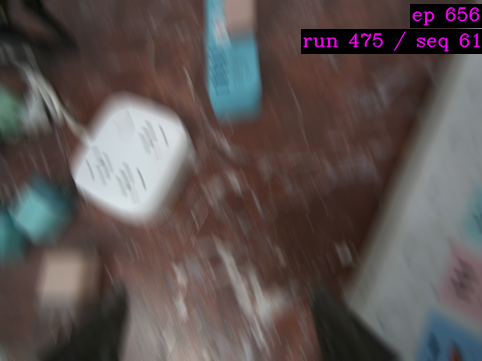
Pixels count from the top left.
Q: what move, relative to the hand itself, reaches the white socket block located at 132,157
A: Left: 7.5 centimeters; up: 1.2 centimeters; forward: 12.2 centimeters.
